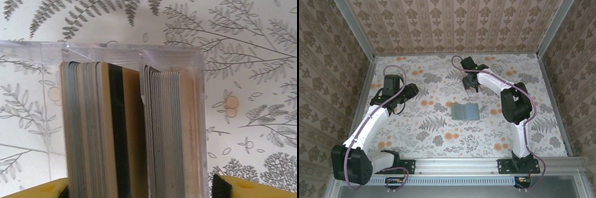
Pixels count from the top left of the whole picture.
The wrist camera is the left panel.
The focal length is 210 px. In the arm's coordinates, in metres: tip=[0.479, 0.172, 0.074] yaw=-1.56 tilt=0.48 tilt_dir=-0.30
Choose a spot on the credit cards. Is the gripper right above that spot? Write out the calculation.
Credit cards: at (110, 155)
Going straight down, the gripper lands at: (146, 186)
Offset right in the image ≈ -0.015 m
Offset up in the image ≈ 0.017 m
Image right, in the arm's axes = (cos(yaw), sin(yaw)) = (cos(-1.56), sin(-1.56)) = (0.011, -1.000)
Image up, in the arm's axes = (-sin(yaw), cos(yaw)) = (1.000, 0.011)
Move = offset right * image right + offset up * image up = -0.015 * (0.011, -1.000) + 0.017 * (1.000, 0.011) = (0.017, 0.015) m
New position = tip + move = (0.479, 0.172) + (0.017, 0.015) = (0.496, 0.187) m
Length of the move = sqrt(0.017^2 + 0.015^2) = 0.023 m
Lined up (within 0.02 m)? 0.023 >= 0.02, so no
